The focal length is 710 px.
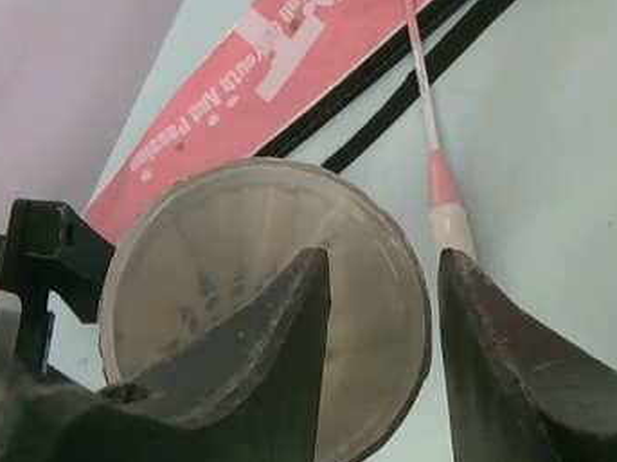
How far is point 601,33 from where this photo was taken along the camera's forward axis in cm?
43.0

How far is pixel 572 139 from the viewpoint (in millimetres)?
419

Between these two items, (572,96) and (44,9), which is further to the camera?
(44,9)

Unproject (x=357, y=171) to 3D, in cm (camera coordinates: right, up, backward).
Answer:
(3.7, 4.4, -52.0)

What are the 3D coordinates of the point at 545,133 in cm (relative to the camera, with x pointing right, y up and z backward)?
(15.1, 6.2, -43.2)

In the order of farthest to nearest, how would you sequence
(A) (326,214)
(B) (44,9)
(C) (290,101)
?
1. (B) (44,9)
2. (C) (290,101)
3. (A) (326,214)

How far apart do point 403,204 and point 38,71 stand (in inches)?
17.40

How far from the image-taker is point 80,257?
0.849ft

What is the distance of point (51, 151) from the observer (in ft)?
2.49

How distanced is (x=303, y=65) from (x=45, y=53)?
0.30 m

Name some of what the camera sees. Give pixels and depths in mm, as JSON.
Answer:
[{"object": "pale round lid", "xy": [207, 259], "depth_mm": 175}]

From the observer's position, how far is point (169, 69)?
0.72 metres

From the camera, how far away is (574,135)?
1.375 feet

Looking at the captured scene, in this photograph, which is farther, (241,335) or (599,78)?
(599,78)

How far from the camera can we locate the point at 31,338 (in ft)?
0.86

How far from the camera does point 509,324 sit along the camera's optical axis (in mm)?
100

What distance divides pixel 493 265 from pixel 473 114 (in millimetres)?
111

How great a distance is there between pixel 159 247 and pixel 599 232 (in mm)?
298
